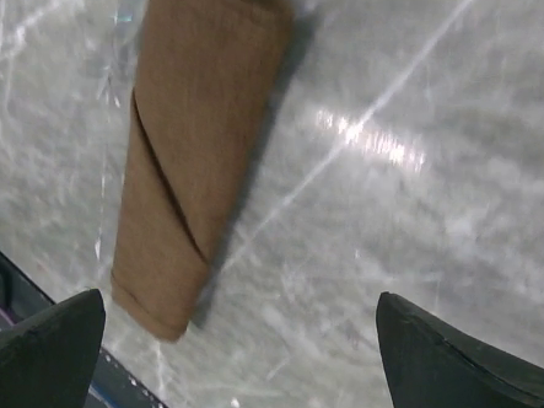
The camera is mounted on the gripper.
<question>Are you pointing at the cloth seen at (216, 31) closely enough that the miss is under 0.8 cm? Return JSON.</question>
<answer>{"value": false}</answer>
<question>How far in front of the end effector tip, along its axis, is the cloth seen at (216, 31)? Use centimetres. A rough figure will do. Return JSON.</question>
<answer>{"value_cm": 15}</answer>
